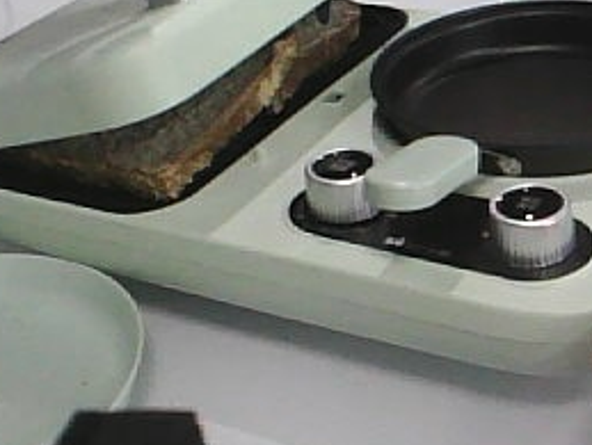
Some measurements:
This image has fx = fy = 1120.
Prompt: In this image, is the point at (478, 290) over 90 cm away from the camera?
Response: no

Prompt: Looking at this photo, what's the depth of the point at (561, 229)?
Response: 41.6 cm

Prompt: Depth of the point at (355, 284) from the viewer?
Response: 43.8 cm

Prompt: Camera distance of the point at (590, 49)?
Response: 58.1 cm

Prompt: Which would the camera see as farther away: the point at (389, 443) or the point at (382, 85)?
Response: the point at (382, 85)

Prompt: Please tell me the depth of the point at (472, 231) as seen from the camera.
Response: 44.4 cm

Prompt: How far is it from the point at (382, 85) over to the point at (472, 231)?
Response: 12.2 cm

